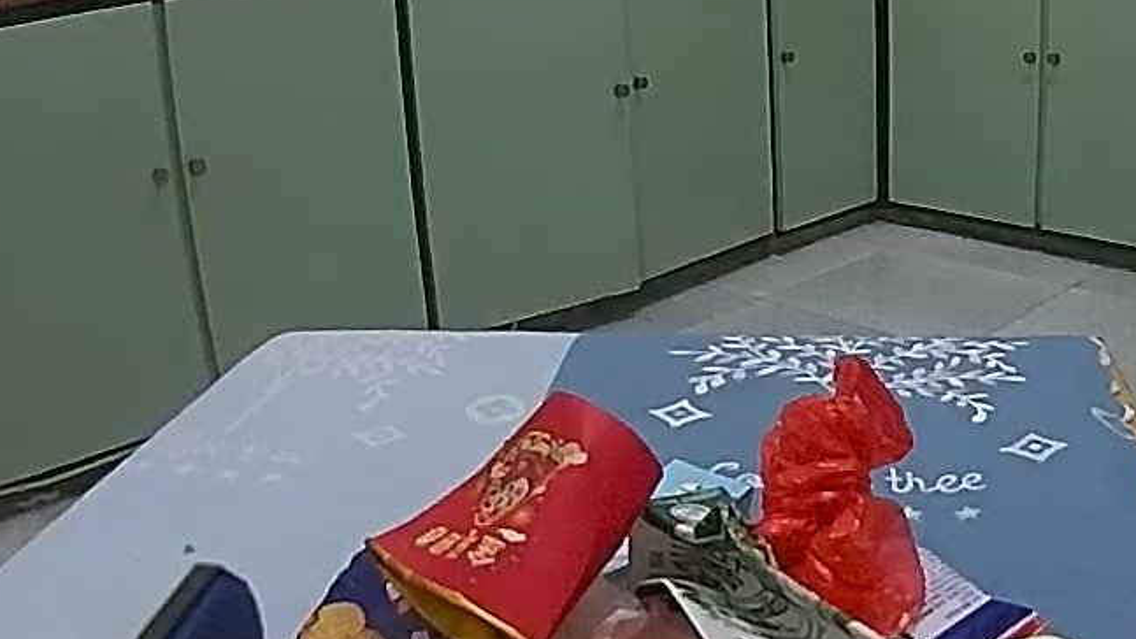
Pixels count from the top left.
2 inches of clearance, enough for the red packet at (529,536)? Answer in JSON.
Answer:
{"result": false}
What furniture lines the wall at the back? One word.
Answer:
Cabinets
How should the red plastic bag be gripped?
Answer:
Pinch it gently by the twisted top, since the thin plastic could tear.
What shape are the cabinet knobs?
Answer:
Small and round
